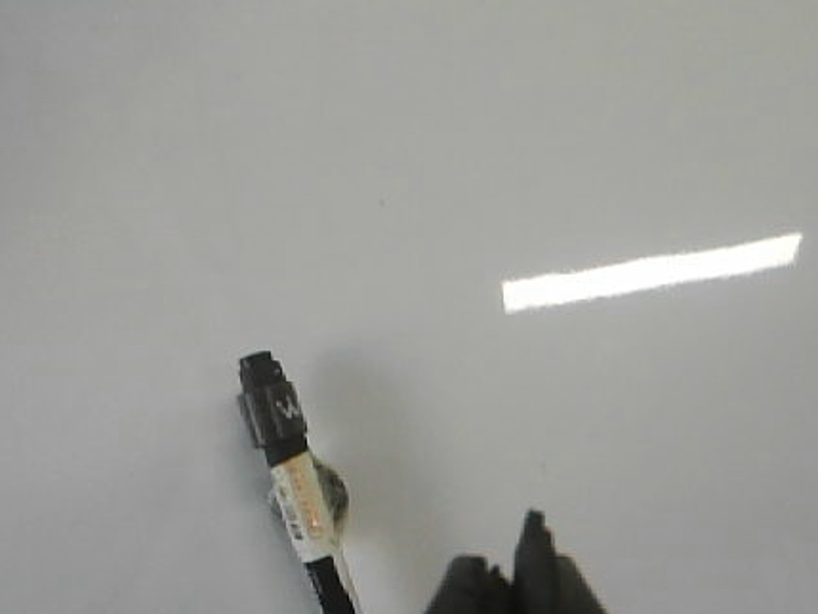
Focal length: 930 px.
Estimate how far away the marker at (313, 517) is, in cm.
35.6
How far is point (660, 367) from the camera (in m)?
0.390
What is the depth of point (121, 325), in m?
0.377
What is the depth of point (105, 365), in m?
0.377
